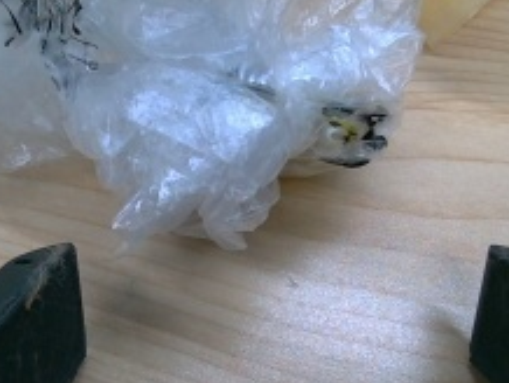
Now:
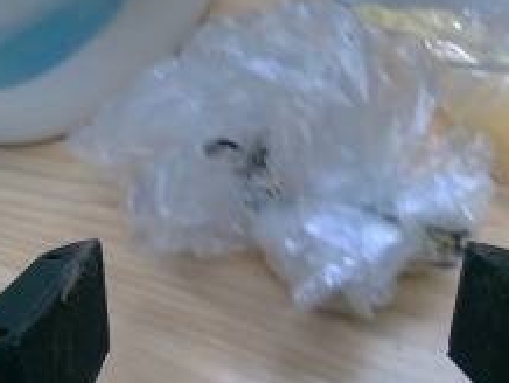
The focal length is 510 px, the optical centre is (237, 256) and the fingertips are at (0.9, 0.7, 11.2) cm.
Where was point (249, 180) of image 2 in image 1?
[60, 48]
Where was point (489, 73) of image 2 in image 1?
out of view
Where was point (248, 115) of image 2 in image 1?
out of view
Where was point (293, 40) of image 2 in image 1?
out of view
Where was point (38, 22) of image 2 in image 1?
out of view
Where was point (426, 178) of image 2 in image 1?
[319, 28]
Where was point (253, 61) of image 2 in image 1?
out of view
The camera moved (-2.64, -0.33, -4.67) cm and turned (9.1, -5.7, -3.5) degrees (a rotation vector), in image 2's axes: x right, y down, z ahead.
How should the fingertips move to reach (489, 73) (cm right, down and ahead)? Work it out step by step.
Same point in image 1: out of view, so can't triangulate
Depth by eye: about 18.7 cm
Right of the camera = (x - centre x) * depth / focal length = (489 - 237) * 18.7 / 510 = 9.2 cm
Down from the camera = (y - centre y) * depth / focal length = (73 - 256) * 18.7 / 510 = -6.7 cm
Offset = (right, down, depth) - fingertips = (9.2, -6.7, 18.7) - (0.9, 0.7, 11.2) = (8.3, -7.4, 7.5) cm
Between the fingers? no
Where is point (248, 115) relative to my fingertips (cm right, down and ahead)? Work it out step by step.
Same point in image 1: out of view, so can't triangulate
Depth by eye: about 14.5 cm
Right of the camera = (x - centre x) * depth / focal length = (248 - 237) * 14.5 / 510 = 0.3 cm
Down from the camera = (y - centre y) * depth / focal length = (115 - 256) * 14.5 / 510 = -4.0 cm
Offset = (right, down, depth) - fingertips = (0.3, -4.0, 14.5) - (0.9, 0.7, 11.2) = (-0.6, -4.7, 3.3) cm
Between the fingers? no
